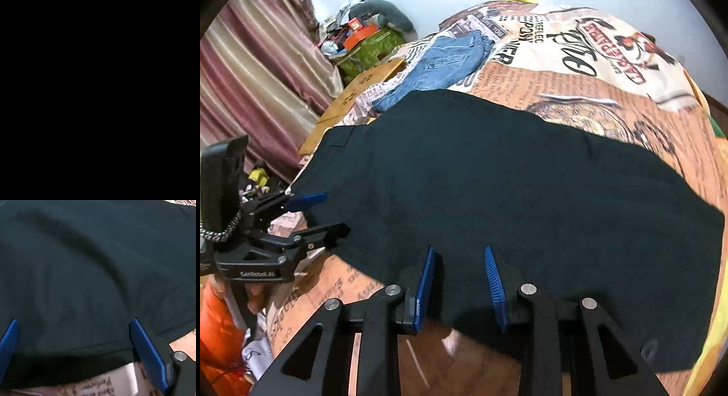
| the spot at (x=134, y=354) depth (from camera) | 0.107m |
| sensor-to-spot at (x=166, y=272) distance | 0.141m |
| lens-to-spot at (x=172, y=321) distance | 0.123m |
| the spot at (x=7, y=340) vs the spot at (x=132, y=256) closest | the spot at (x=7, y=340) |
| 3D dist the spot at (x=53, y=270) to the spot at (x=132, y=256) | 0.064m |
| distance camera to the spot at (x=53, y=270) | 0.130m |
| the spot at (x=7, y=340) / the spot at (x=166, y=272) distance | 0.130m |
